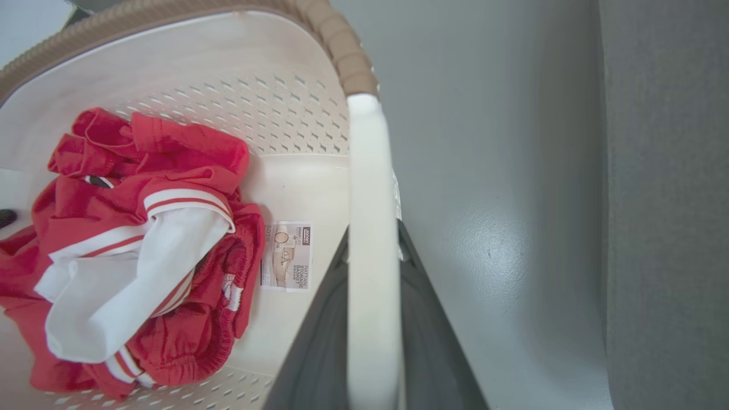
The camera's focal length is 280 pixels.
ok so the surface at column 273, row 178 and the surface at column 181, row 287, which one is further away from the camera in this shot the surface at column 273, row 178
Camera distance of the surface at column 166, row 240? approximately 16.7 centimeters
Quick check: how far is the surface at column 273, row 178 from the surface at column 181, row 287? approximately 10.2 centimeters
Note to self: check how much farther the surface at column 83, row 113 is from the camera than the surface at column 250, row 72. approximately 3.2 centimeters
Less than 6 centimeters from the camera: is that where the surface at column 62, row 53 is? nope
The surface at column 87, row 198 is how far from the camera? approximately 18.6 centimeters
